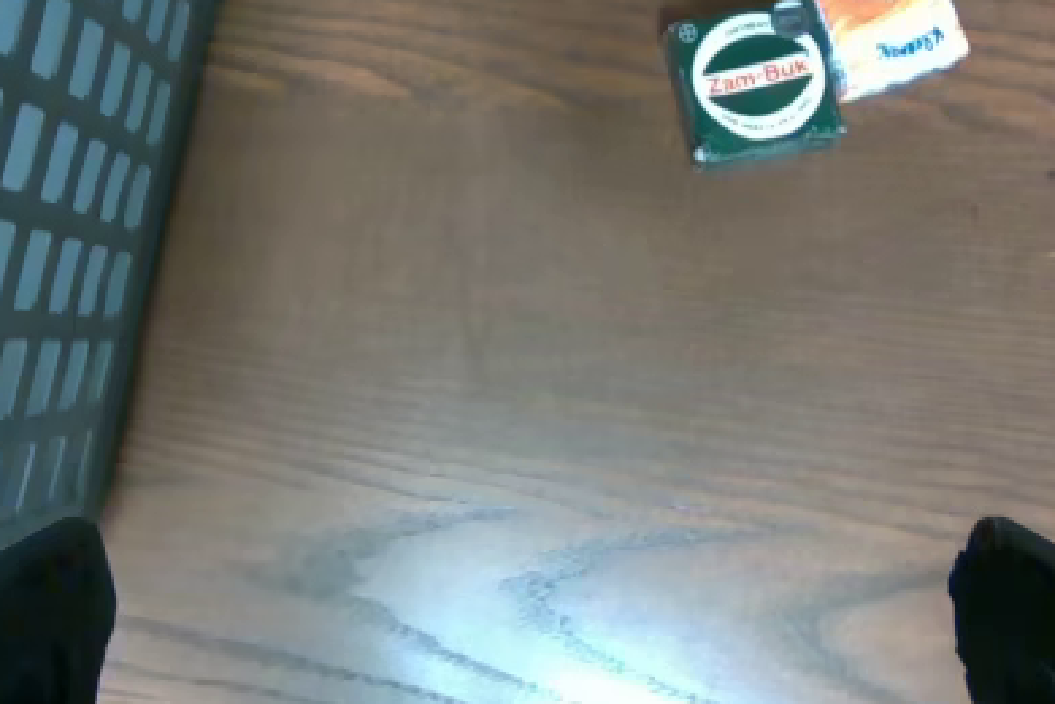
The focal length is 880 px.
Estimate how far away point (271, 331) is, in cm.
39.7
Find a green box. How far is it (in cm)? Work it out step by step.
Location: (747, 55)
Opposite edges: (680, 98), (832, 69)
Size in the image = sqrt((832 - 680)^2 + (98 - 69)^2) = 155 px
Actual size ≈ 6.5 cm
Distance from the camera = focal length * actual size / size in the image = 880 * 6.5 / 155 = 36.9 cm
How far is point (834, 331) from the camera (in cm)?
38.1
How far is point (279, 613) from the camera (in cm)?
38.2
